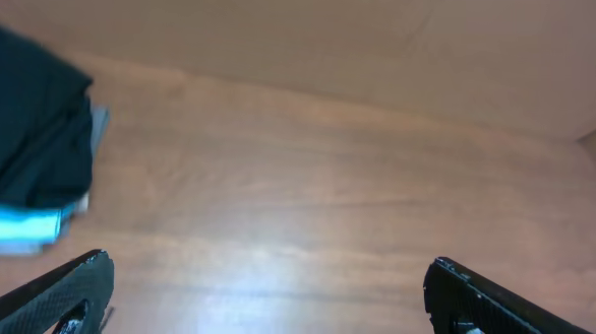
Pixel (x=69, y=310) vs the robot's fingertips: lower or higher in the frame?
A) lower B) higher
A
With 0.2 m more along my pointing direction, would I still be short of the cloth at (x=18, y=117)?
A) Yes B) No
A
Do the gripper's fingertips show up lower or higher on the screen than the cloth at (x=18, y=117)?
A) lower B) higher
A
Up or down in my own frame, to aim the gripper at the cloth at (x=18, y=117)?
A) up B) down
B
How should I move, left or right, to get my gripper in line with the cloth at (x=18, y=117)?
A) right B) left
B
